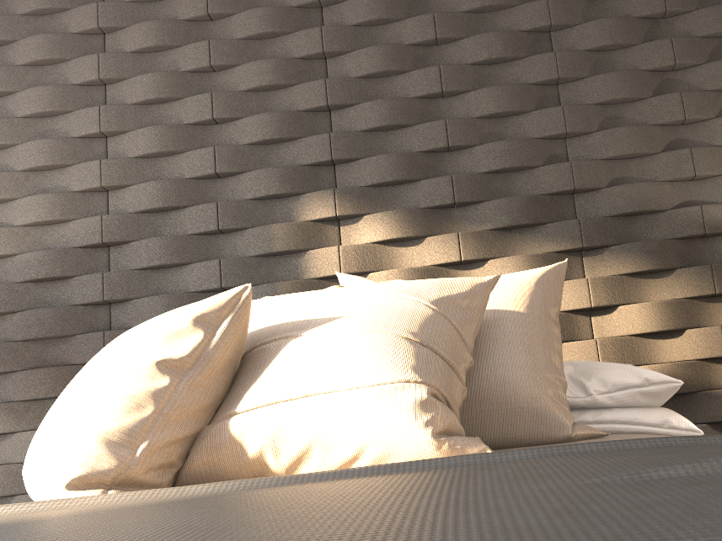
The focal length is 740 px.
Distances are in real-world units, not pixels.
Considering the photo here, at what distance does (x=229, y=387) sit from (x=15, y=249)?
1.48m

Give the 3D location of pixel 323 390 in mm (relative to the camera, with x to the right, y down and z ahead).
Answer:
(-67, 216, 1343)

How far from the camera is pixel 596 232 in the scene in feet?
7.75

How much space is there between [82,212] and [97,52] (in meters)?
0.60

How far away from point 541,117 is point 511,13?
405 millimetres

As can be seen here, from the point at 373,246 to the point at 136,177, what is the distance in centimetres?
87

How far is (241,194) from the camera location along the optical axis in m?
2.60

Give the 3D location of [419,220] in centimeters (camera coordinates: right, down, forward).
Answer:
(20, -17, 247)

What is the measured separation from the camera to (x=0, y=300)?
2.64 metres

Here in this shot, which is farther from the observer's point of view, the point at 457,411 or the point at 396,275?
the point at 396,275

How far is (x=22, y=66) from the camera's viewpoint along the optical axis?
2815 mm

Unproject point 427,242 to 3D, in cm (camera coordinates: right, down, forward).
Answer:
(22, -9, 246)

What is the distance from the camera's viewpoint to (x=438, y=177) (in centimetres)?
248

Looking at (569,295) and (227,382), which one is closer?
(227,382)

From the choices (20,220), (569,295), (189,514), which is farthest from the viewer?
(20,220)

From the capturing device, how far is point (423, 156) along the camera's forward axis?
8.27 feet

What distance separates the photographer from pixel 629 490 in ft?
2.06

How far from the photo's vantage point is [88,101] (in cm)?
276

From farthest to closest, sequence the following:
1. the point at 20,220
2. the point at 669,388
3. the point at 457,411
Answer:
the point at 20,220 > the point at 669,388 > the point at 457,411

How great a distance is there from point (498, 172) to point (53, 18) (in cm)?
172

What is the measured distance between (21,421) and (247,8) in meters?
1.61

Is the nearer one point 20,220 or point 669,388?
point 669,388

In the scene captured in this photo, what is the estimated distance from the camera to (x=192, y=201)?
8.59 ft
